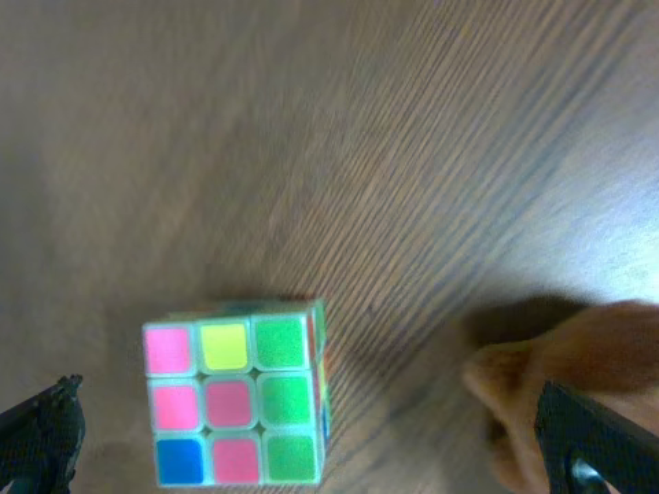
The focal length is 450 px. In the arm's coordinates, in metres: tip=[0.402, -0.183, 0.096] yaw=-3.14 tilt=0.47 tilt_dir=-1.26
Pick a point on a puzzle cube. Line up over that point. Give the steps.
Puzzle cube: pixel (234, 362)
Spot straight below the gripper: (324, 349)
Offset right in the image ≈ -0.029 m
Offset up in the image ≈ -0.004 m
Image right, in the arm's axes = (cos(yaw), sin(yaw)) = (cos(-3.14), sin(-3.14)) = (-1.000, -0.002)
Image up, in the arm's axes = (-sin(yaw), cos(yaw)) = (0.002, -1.000)
Move = offset right × image right + offset up × image up = -0.029 × (-1.000, -0.002) + (-0.004) × (0.002, -1.000) = (0.029, 0.004) m
Target = tip + move = (0.402, -0.183) + (0.029, 0.004) = (0.431, -0.179) m
Distance to move = √(0.029² + 0.004²) = 0.029 m
Lined up before the move (within 0.02 m)? 0.029 ≥ 0.02, so no
